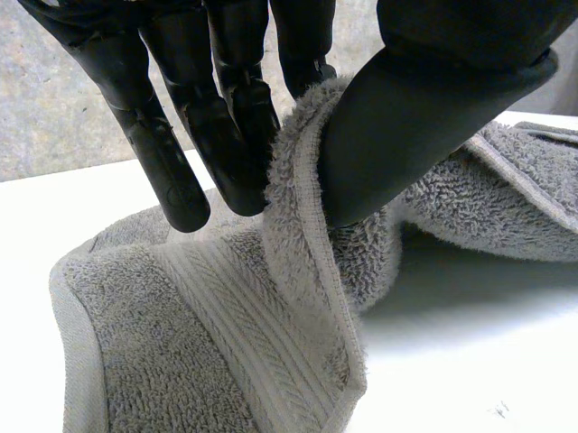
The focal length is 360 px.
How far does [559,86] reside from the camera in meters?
1.061

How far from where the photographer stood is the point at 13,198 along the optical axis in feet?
1.733

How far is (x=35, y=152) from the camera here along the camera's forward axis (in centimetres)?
59.8

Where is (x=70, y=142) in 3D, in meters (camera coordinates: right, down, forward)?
(-0.382, -0.134, 0.614)

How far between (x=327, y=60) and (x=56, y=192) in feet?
1.863

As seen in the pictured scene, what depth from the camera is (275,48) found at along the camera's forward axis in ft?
2.288

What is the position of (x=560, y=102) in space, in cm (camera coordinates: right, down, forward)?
(83.8, -36.4, 108.9)

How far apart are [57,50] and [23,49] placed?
4.5 centimetres

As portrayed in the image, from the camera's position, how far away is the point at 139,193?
51.8 cm

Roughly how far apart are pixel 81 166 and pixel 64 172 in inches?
1.16

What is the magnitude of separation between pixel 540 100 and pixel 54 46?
123.1 cm

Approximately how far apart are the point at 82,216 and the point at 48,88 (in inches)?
10.54

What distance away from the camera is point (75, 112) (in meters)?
0.602

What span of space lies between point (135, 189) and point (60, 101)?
225 millimetres

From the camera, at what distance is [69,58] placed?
57.4 cm

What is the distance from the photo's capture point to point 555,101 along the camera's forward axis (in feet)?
3.542

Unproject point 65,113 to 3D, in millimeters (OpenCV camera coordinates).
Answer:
(-381, -181, 596)

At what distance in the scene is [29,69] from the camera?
1.833ft
